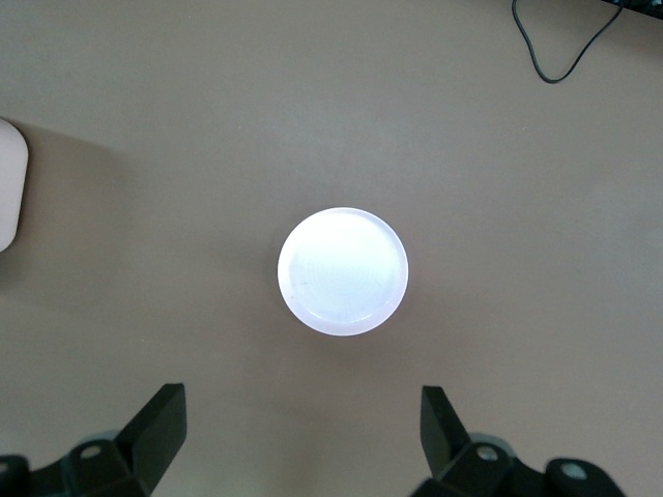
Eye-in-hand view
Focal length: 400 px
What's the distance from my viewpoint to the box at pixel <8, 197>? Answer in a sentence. Looking through the camera, the box at pixel <8, 197> is about 55.0 centimeters away.
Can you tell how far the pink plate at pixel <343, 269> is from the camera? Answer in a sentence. Along the camera's viewing axis, the pink plate at pixel <343, 269> is 58.7 centimeters out.
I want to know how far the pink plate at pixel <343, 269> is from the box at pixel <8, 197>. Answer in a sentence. The distance from the pink plate at pixel <343, 269> to the box at pixel <8, 197> is 47.7 centimeters.
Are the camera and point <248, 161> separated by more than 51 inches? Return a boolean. False
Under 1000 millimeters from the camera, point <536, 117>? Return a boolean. True
